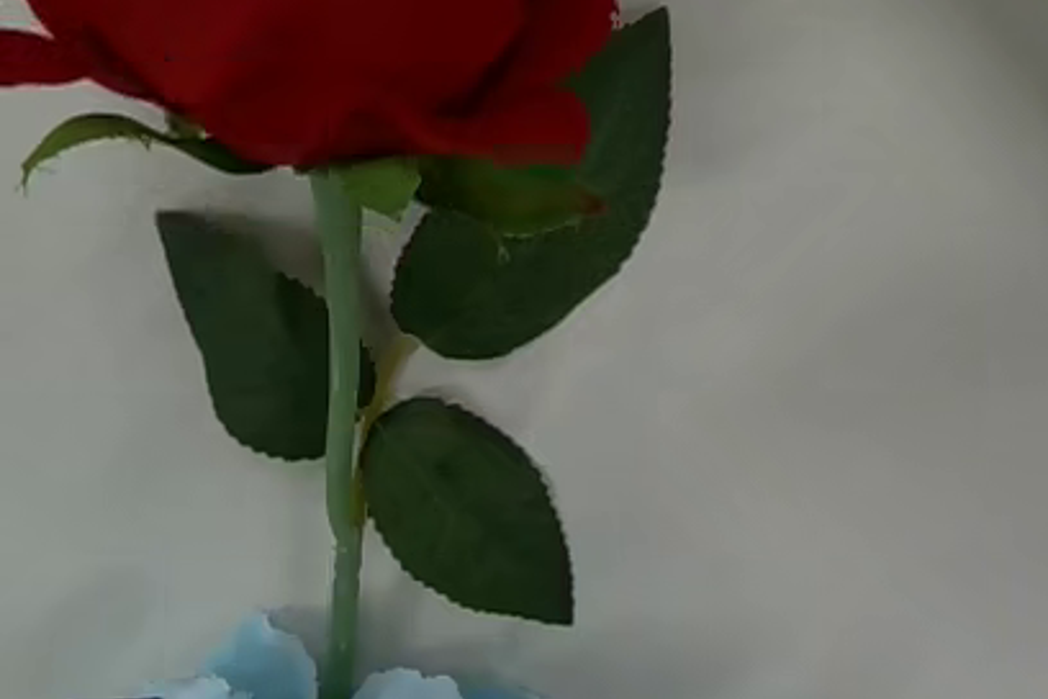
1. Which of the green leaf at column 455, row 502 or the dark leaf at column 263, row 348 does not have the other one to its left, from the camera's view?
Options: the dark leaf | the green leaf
the dark leaf
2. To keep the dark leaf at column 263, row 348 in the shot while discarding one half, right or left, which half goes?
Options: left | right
right
